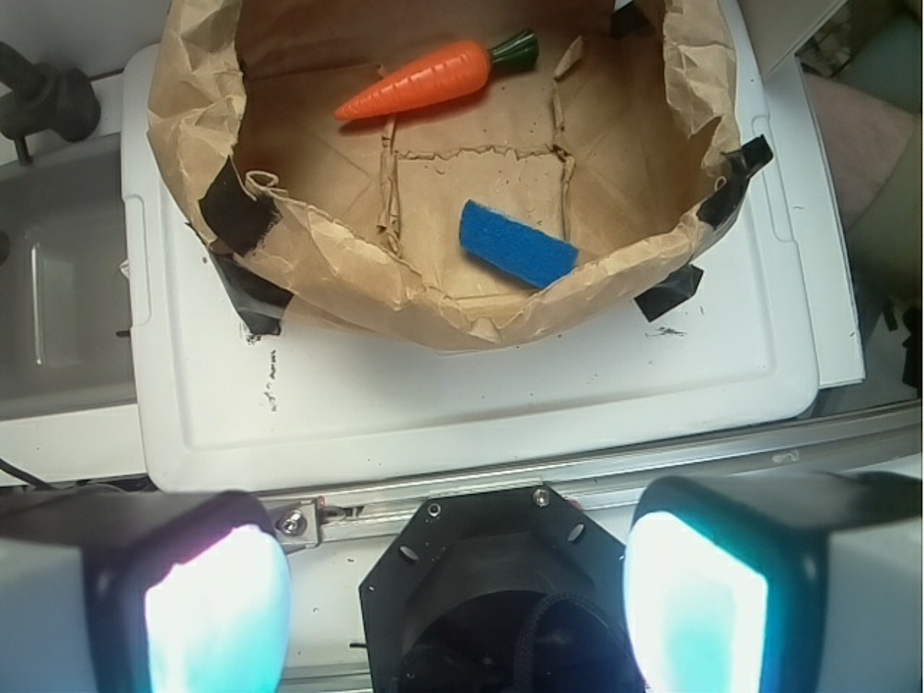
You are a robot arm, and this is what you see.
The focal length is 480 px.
Query: How much does the carrot at pixel (426, 80) measure along its longest side?
Result: 0.129 m.
Query: Depth to the carrot at pixel (426, 80), please.
Result: 0.275 m.
Query: How wide is the carrot at pixel (426, 80), for grasping purposes?
Result: 0.030 m.
Query: Which one is closer to the lens, the rolled-down brown paper bag at pixel (348, 275) or the blue sponge at pixel (517, 243), in this image?
Result: The rolled-down brown paper bag.
